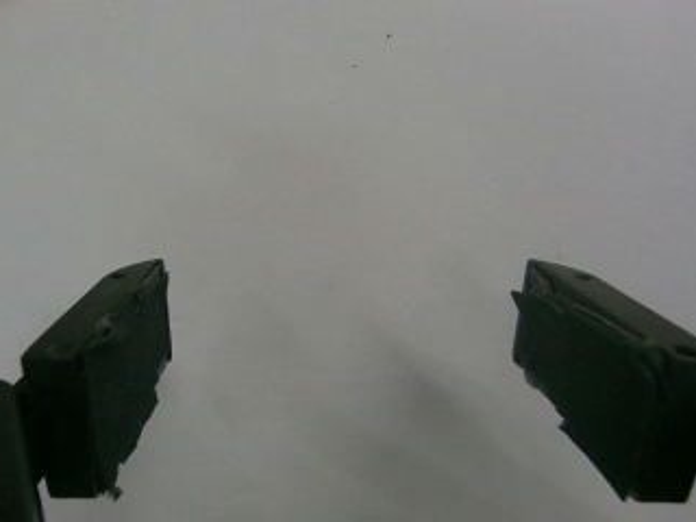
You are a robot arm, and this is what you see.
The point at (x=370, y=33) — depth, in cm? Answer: 19.0
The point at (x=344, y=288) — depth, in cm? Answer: 13.4
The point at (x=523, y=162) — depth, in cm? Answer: 17.2
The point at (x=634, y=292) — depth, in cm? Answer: 15.4
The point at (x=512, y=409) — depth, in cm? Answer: 12.7
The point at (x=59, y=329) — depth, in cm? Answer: 6.5
